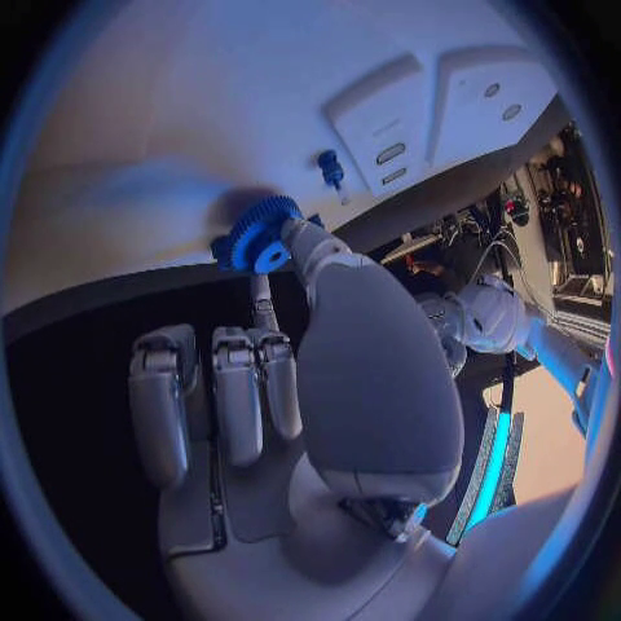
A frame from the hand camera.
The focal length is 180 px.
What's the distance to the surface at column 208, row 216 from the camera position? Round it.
11 centimetres

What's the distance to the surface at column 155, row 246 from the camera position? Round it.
10 centimetres

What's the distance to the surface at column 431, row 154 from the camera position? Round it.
11 centimetres

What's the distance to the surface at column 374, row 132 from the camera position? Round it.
8 centimetres

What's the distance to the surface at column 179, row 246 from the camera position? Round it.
12 centimetres

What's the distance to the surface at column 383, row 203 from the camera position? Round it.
22 centimetres

